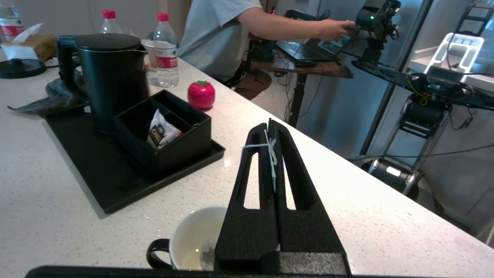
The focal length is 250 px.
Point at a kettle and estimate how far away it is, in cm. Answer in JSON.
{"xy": [112, 52], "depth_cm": 45.5}
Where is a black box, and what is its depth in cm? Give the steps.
Position in the image: (189, 148)
Endpoints: (129, 151), (203, 113)
Size in the image = √((203 − 129)² + (151 − 113)²) = 83 px
Physical size ≈ 16.1 cm
Distance = focal length × physical size / size in the image = 250 × 16.1 / 83 = 48.5 cm
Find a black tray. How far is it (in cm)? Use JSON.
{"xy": [120, 182], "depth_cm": 42.8}
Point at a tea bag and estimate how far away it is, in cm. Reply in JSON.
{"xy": [163, 133], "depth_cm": 43.6}
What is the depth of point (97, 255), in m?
0.32
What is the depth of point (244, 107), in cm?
70.7
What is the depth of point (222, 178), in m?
0.46
